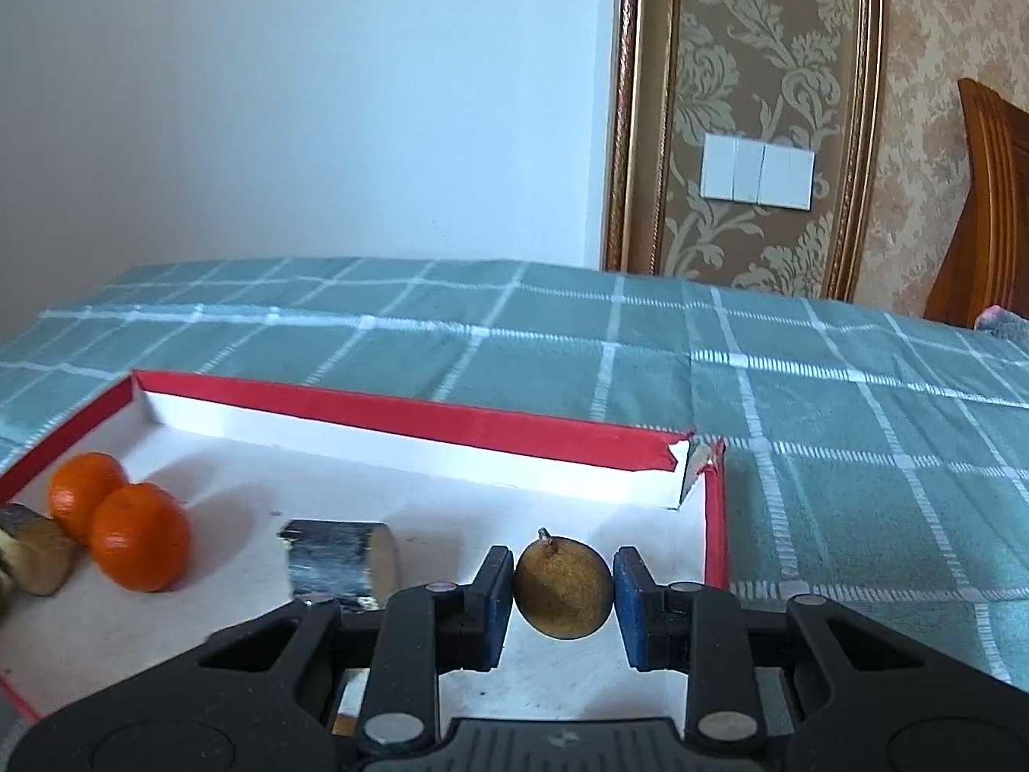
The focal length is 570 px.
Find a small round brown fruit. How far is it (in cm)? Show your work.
Position in the image: (561, 578)
Edges: (546, 634), (580, 542)
Span in pixels = sqrt((580 - 546)^2 + (634 - 542)^2) = 98 px
True span ≈ 2.5 cm
Distance from the camera = focal length * true span / span in pixels = 570 * 2.5 / 98 = 14.5 cm
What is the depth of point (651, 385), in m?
0.341
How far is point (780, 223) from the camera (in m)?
0.740
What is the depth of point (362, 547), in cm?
16.6
